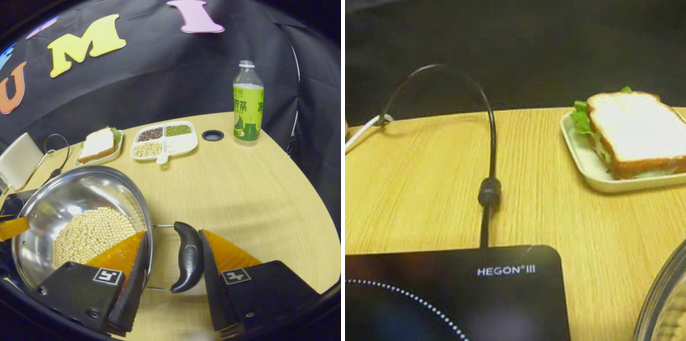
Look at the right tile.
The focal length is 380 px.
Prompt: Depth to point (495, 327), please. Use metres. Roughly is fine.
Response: 0.17 metres

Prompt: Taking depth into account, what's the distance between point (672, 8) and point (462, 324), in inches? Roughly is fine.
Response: 21 inches

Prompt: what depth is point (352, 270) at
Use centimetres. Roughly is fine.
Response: 21 centimetres

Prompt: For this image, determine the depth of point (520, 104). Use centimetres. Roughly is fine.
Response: 56 centimetres

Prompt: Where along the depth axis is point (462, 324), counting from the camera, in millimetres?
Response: 172 millimetres

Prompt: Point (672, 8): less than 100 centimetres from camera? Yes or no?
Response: yes

